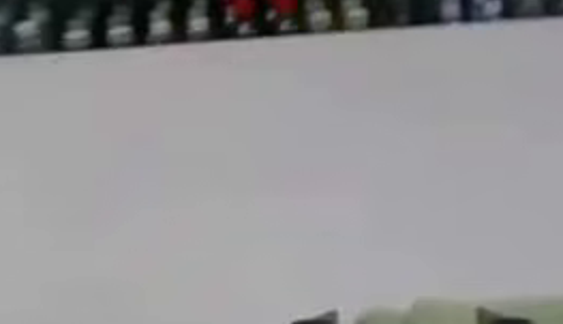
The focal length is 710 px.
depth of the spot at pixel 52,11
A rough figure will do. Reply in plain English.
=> From the lens, the spot at pixel 52,11 is about 138 centimetres away.
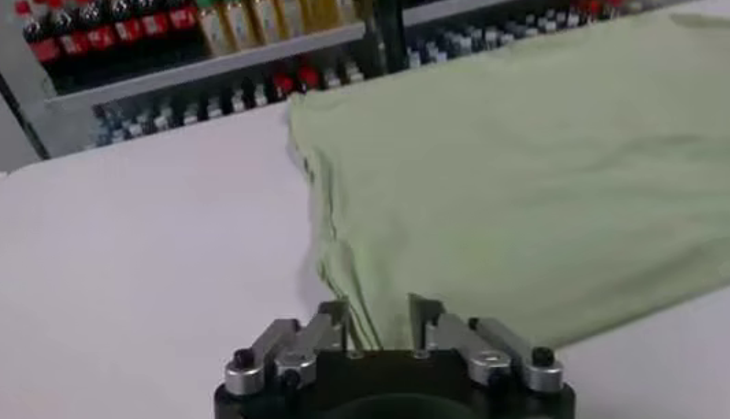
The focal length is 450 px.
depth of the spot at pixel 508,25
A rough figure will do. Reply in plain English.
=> From the lens, the spot at pixel 508,25 is about 146 centimetres away.
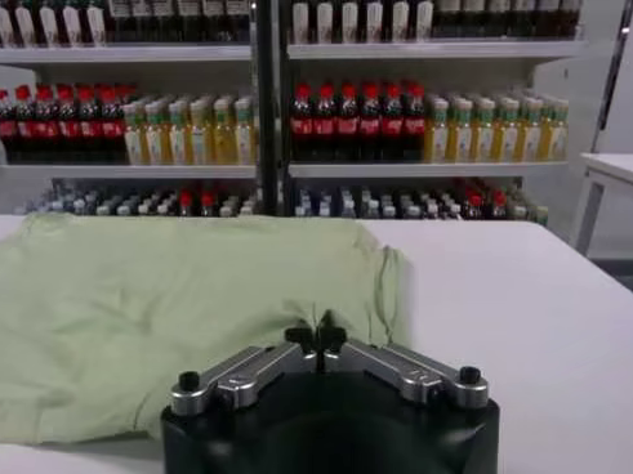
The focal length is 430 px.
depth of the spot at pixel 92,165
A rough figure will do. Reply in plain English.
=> From the lens, the spot at pixel 92,165 is about 136 centimetres away.
